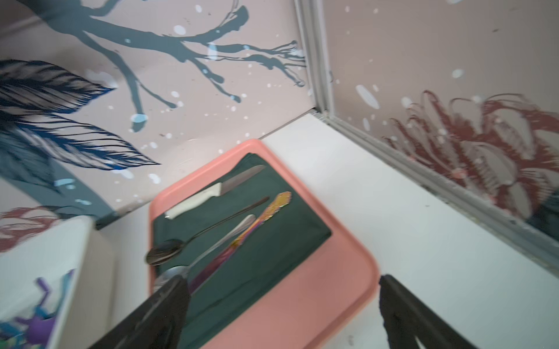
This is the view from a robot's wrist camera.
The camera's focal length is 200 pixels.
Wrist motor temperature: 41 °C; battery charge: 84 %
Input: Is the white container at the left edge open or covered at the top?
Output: The white container is open at the top.
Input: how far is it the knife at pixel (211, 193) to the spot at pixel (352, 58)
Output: Approx. 38.9 cm
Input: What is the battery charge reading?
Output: 84 %
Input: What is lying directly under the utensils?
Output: The utensils are lying on a dark green cloth or mat.
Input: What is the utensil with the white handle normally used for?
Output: Cutting food
